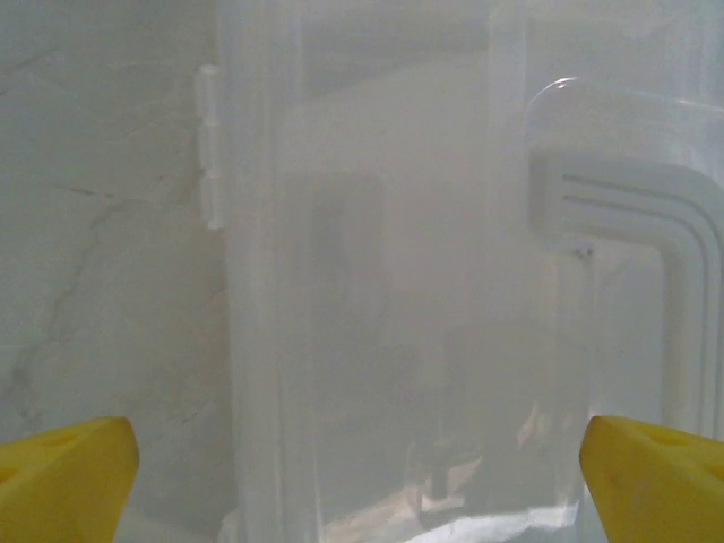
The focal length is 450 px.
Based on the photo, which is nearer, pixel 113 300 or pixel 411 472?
pixel 113 300

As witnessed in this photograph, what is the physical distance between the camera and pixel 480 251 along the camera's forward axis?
0.715ft

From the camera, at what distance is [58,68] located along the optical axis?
18.9 cm

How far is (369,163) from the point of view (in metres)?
0.21

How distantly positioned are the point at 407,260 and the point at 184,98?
0.410 feet

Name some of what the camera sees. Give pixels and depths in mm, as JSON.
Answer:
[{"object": "box", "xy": [407, 284], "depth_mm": 216}]

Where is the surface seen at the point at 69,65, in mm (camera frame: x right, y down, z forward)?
(-123, -89, 189)

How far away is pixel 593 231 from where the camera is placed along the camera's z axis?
226mm

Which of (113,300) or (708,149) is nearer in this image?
(113,300)

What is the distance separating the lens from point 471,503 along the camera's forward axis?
0.23 m

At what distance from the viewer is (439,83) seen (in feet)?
0.68

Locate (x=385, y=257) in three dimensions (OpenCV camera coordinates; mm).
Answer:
(14, -7, 213)

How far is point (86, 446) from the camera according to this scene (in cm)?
7.8

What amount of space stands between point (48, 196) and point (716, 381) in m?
0.35

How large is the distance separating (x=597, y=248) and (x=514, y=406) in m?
0.09

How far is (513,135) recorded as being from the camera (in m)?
0.21
